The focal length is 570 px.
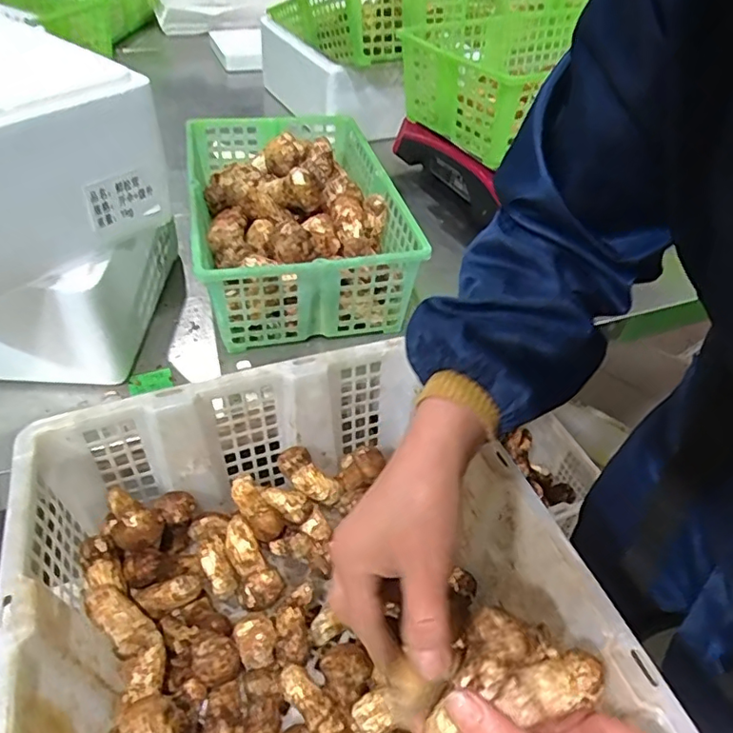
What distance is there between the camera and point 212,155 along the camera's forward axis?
0.718 meters

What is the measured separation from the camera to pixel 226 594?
488 millimetres

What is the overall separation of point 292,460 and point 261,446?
4.1cm

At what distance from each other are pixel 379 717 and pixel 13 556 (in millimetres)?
278

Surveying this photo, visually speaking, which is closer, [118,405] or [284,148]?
[118,405]

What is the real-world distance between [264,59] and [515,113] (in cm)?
63.9

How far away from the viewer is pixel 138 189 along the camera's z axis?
0.440 meters

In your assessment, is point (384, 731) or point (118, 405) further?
point (118, 405)

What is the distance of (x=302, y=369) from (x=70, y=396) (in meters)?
0.210

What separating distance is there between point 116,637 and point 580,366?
396mm

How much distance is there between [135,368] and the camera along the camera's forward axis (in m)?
0.530

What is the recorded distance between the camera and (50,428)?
442mm

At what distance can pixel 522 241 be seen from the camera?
367 mm

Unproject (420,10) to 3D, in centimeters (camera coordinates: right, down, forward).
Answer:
(7.4, -49.1, 78.1)

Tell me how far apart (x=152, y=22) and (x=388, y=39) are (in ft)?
2.373

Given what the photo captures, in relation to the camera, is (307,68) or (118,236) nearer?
(118,236)

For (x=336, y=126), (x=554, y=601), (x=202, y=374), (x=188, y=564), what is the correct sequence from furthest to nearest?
(x=336, y=126), (x=202, y=374), (x=188, y=564), (x=554, y=601)

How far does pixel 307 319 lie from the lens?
1.802 feet

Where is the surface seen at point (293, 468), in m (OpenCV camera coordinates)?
(-0.068, 0.095, 0.527)

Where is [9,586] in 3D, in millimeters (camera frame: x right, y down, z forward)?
(-223, 138, 354)

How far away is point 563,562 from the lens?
38.1 cm

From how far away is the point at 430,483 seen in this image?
304mm

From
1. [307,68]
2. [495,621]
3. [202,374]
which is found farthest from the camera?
[307,68]
